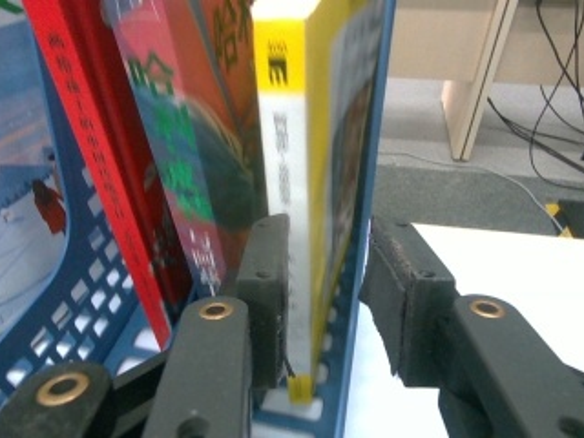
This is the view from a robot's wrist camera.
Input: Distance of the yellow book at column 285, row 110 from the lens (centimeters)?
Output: 11 cm
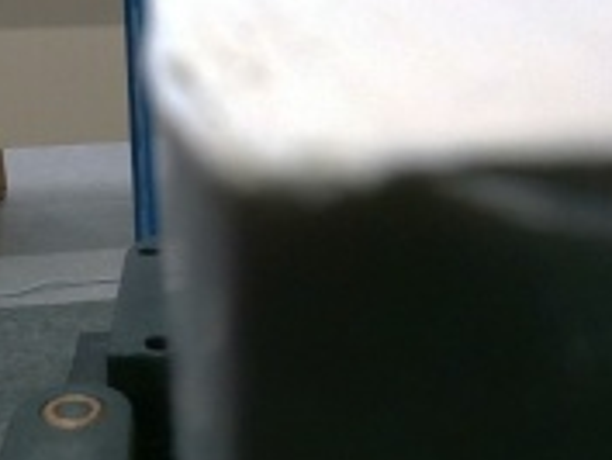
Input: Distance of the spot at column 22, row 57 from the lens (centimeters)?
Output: 130 cm
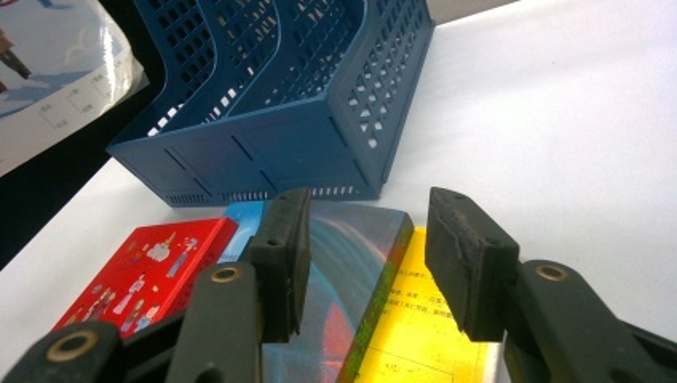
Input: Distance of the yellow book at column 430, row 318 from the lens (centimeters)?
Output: 16 cm
